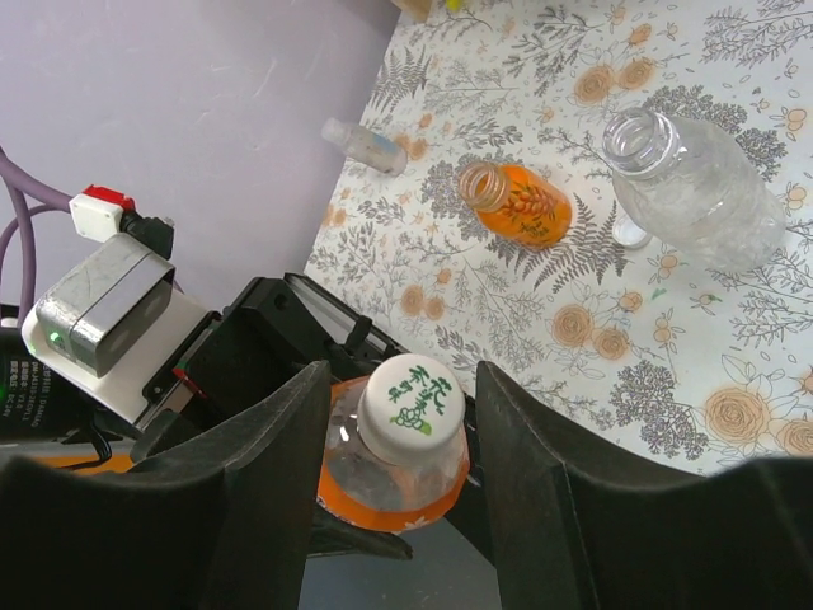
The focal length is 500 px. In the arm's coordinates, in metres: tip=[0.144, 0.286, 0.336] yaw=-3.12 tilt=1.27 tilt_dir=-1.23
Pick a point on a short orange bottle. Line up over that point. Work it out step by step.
Short orange bottle: at (515, 202)
Where the gripper would land: (402, 374)
Gap right in the image ≈ -0.107 m, after correcting for the viewing angle (in raw pixels, the point is right of the landing spot)
Gap up in the image ≈ 0.180 m
Image right, in the arm's axes = (cos(yaw), sin(yaw)) = (cos(-3.12), sin(-3.12)) = (-1.000, -0.022)
Image up, in the arm's axes = (-sin(yaw), cos(yaw)) = (0.022, -1.000)
Move = gap right · image right + gap up · image up = -0.107 · (-1.000, -0.022) + 0.180 · (0.022, -1.000) = (0.111, -0.178) m
Target = tip + move = (0.144, 0.286) + (0.111, -0.178) = (0.255, 0.108) m
Distance to move = √(0.111² + (-0.178)²) = 0.210 m
Already lined up (within 0.02 m)? 0.210 ≥ 0.02, so no
